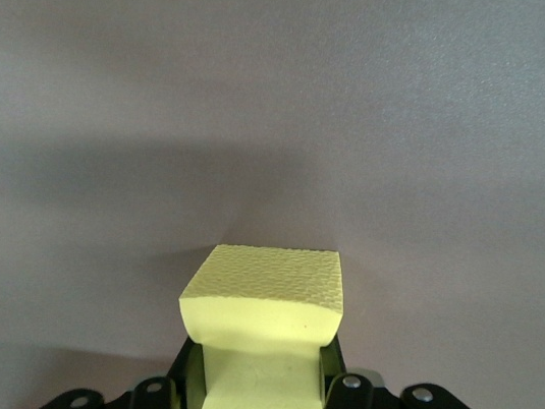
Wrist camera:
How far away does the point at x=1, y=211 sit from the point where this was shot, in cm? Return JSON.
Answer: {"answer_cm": 20.5}
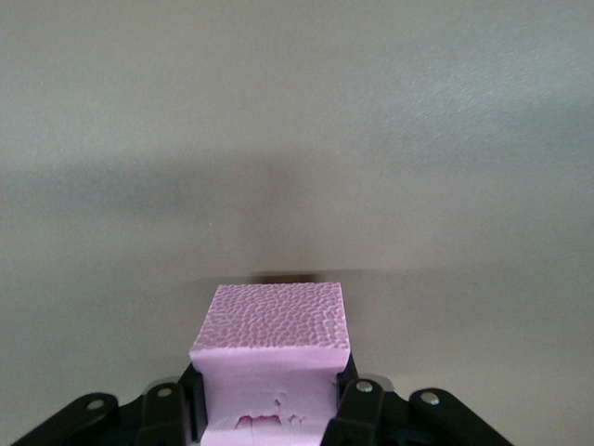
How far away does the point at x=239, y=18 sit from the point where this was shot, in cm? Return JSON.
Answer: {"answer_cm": 17.3}
